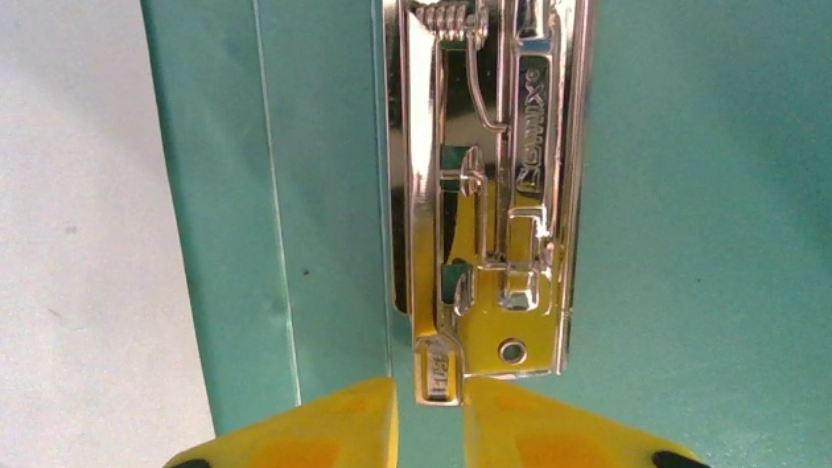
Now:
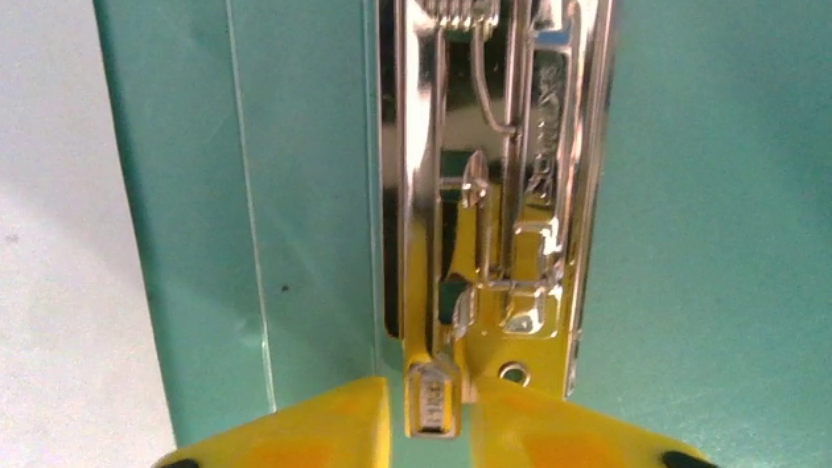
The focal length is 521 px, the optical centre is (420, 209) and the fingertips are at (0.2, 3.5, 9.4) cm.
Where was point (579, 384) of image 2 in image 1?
[572, 358]
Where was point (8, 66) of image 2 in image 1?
[70, 70]
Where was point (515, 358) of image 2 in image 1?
[513, 335]
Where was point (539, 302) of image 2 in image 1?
[533, 282]
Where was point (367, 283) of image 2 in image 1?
[379, 268]
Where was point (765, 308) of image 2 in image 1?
[743, 288]
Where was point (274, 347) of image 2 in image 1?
[297, 326]
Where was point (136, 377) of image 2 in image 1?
[176, 354]
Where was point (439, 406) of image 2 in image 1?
[445, 375]
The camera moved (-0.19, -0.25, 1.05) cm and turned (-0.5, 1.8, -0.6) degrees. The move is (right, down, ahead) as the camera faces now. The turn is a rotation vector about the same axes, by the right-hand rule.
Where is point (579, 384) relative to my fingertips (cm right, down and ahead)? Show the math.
Same point in image 1: (572, 358)
Lens distortion: small
With the camera's turn undone = (572, 358) rotated by (0.5, -1.8, 0.6) degrees = (553, 353)
Parallax in y = 353 - 384 = -31 px
Pixels from centre = 353 - 209 = 144 px
Depth = (focal length · move down - pixels from centre · move ahead) / parallax = (521 · (-0.25) - 144 · 1.05) / (-31) = (-130.25 - 151.2) / (-31) = -281.45 / (-31) = 9.1 cm
Right of the camera = (x - centre x) · depth / focal length = (579 - 420) · 9.1 / 521 = 2.8 cm
Down from the camera = (y - centre y) · depth / focal length = (384 - 209) · 9.1 / 521 = 3.1 cm
Offset = (right, down, depth) - fingertips = (2.8, 3.1, 9.1) - (0.2, 3.5, 9.4) = (2.6, -0.4, -0.3) cm
Between the fingers? maybe
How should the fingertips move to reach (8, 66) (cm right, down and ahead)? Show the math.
Same point in image 1: (70, 70)
Lens distortion: small
With the camera's turn undone = (70, 70) rotated by (0.5, -1.8, 0.6) degrees = (46, 58)
Parallax in x = 46 - 8 = 38 px
Pixels from centre = 46 - 420 = -374 px
Depth = (focal length · move right - pixels from centre · move ahead) / parallax = (521 · (-0.19) - (-374) · 1.05) / 38 = (-98.99 - (-392.7)) / 38 = 293.71 / 38 = 7.7 cm
Right of the camera = (x - centre x) · depth / focal length = (8 - 420) · 7.7 / 521 = -6.1 cm
Down from the camera = (y - centre y) · depth / focal length = (66 - 209) · 7.7 / 521 = -2.1 cm
Offset = (right, down, depth) - fingertips = (-6.1, -2.1, 7.7) - (0.2, 3.5, 9.4) = (-6.3, -5.6, -1.7) cm
Between the fingers? no
